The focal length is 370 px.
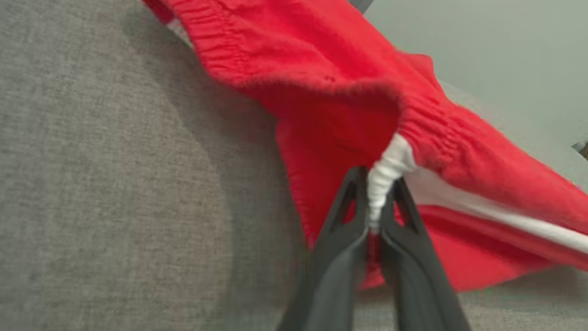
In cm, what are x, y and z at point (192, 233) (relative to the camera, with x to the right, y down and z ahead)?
(-3.4, 2.3, 13.2)

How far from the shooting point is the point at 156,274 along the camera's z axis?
0.392ft

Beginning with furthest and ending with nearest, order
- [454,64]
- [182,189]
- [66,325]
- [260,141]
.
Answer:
[454,64]
[260,141]
[182,189]
[66,325]

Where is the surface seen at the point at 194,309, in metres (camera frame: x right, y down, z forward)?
(-0.030, 0.045, 0.119)

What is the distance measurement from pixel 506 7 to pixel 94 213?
695 millimetres

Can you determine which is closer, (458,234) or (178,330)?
(178,330)

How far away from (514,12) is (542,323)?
593 millimetres

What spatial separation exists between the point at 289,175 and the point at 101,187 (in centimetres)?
6.6

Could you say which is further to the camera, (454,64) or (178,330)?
(454,64)

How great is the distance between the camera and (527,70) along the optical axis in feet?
2.248

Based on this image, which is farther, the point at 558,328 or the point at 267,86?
the point at 558,328

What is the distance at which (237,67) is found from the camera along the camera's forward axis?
15.0cm

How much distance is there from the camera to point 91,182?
126mm

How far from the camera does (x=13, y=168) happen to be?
118 millimetres

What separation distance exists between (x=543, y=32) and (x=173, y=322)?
77.3 centimetres

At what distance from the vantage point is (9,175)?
116 mm

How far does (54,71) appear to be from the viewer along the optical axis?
14.1 centimetres

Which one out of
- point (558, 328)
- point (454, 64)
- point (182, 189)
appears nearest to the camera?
point (182, 189)

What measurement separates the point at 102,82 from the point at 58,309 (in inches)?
3.21

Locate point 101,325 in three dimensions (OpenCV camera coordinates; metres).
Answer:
(-0.051, 0.043, 0.107)

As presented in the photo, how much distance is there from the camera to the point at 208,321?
11.9 centimetres

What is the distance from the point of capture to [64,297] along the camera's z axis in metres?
0.107

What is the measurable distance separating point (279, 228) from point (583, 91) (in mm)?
915
